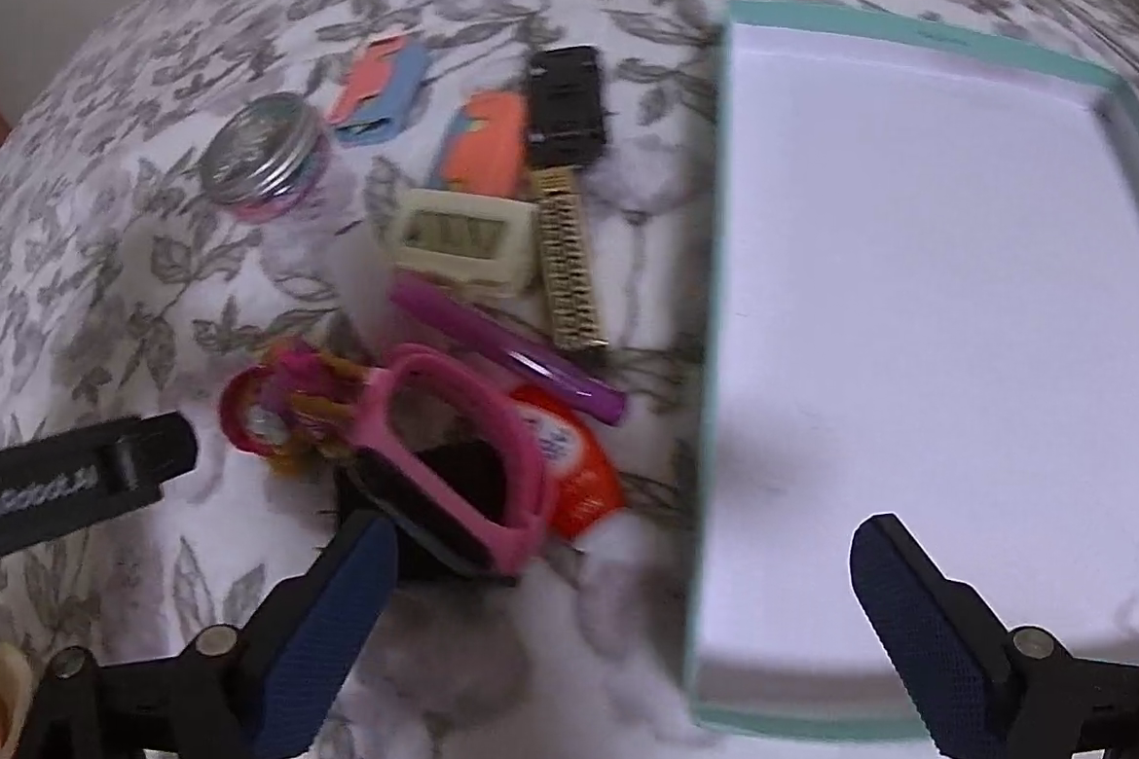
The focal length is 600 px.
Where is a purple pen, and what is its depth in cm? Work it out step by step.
Location: (502, 347)
Edge pixels: (393, 282), (623, 413)
Apparent size = sqrt((623 - 393)^2 + (413 - 282)^2) = 265 px
Actual size ≈ 8.2 cm
Depth = focal length * actual size / apparent size = 600 * 8.2 / 265 = 18.6 cm
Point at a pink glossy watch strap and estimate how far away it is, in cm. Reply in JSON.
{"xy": [463, 450], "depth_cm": 16.7}
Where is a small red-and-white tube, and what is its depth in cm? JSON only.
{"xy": [575, 474], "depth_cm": 17.0}
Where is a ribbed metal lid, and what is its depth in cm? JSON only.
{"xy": [264, 158], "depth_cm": 24.0}
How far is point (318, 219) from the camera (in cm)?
25.5
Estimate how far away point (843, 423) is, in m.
0.185
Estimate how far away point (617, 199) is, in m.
0.239
